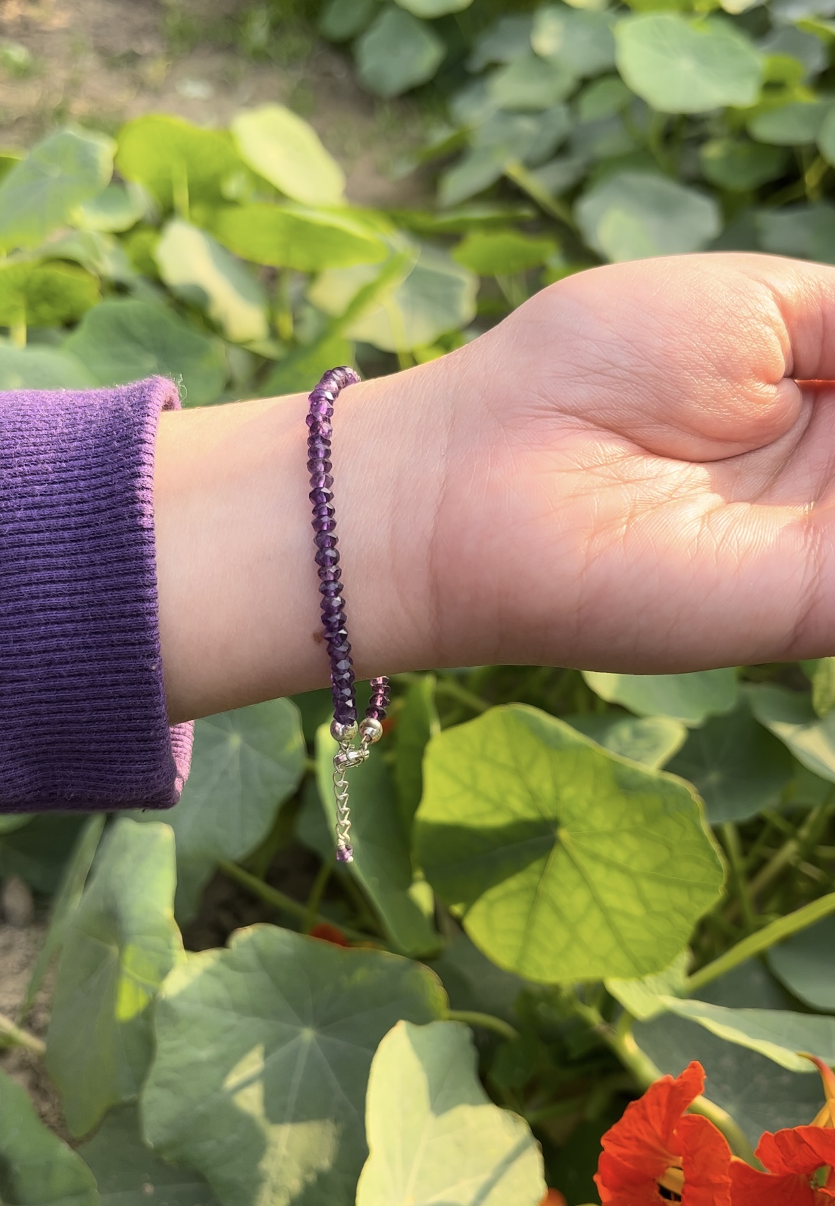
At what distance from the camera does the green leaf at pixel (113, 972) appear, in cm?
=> That's 31.5cm.
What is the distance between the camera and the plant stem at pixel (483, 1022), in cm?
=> About 33.0cm.
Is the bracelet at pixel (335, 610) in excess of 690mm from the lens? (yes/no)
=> No.
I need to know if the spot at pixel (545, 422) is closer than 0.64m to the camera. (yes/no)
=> Yes.
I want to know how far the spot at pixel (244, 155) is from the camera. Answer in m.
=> The spot at pixel (244, 155) sits about 0.438m away.
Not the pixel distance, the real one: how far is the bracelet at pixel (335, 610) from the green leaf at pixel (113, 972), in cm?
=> I get 9.3cm.
